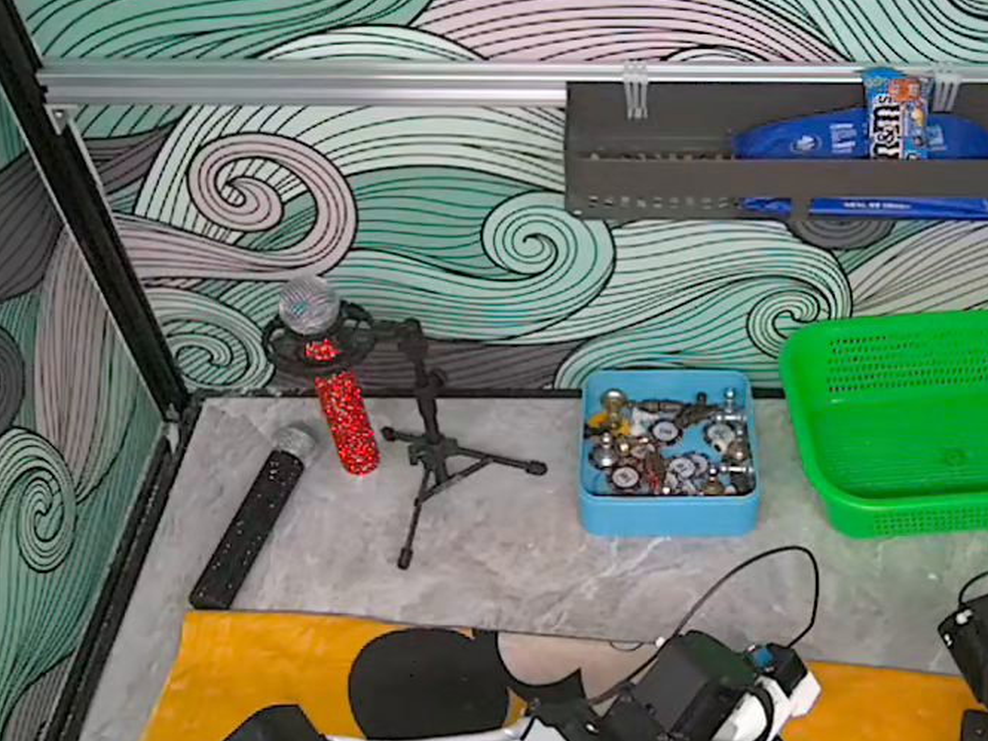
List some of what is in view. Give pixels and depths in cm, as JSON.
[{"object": "black mini tripod", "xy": [437, 458], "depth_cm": 109.3}, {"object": "blue tray of small parts", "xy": [673, 453], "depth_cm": 117.4}]
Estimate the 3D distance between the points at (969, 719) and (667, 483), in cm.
42.2
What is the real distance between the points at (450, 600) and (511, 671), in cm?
12.0
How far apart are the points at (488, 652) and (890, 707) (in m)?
0.371
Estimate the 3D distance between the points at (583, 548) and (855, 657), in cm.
29.0
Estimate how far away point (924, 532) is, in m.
1.092
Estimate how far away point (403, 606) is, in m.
1.056
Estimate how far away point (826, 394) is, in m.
1.220
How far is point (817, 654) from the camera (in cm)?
102.8
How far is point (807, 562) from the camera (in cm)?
74.3
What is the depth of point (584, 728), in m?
0.681
